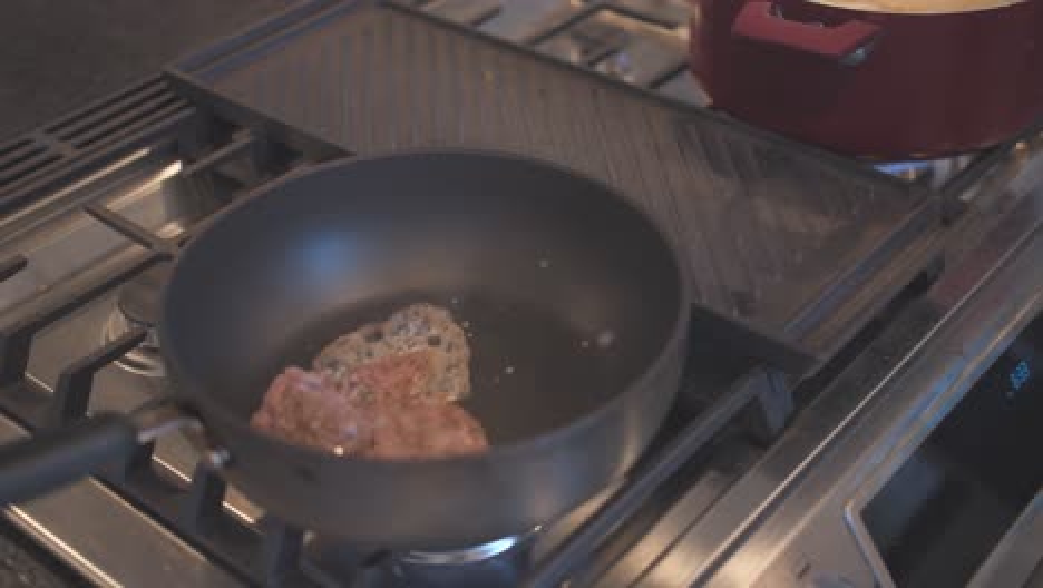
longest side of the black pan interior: 30 centimeters
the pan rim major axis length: 26 centimeters
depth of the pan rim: 81 centimeters
